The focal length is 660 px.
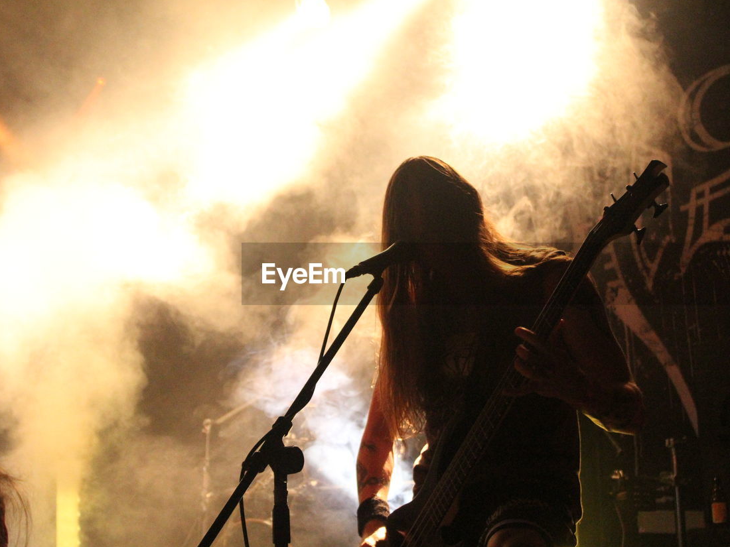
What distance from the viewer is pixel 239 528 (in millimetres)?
4912

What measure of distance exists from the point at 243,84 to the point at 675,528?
146 inches

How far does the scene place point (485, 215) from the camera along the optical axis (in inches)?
79.3

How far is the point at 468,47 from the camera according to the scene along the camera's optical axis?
4262 millimetres

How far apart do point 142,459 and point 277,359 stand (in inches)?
48.5

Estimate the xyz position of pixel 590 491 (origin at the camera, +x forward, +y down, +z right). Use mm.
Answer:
(3547, 1173, 1210)

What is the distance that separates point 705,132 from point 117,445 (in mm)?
4395

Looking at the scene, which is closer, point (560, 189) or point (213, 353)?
point (560, 189)

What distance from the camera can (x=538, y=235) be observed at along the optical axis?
427 centimetres

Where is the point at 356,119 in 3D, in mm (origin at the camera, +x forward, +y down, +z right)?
(4606, -1072, -58)

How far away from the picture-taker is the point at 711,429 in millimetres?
3567

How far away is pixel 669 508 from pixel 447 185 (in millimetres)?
2643

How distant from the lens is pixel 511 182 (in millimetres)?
4307

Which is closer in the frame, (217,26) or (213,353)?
(217,26)

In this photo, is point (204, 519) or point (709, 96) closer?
point (709, 96)

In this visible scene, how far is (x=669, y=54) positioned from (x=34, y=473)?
4777 mm

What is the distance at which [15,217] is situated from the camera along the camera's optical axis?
4201 mm

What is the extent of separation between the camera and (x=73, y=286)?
4379 mm

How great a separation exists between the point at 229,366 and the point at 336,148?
1.84 metres

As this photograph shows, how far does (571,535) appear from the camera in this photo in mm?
1340

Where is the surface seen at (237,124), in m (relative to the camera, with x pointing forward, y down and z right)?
(4.49, -1.01, -0.87)
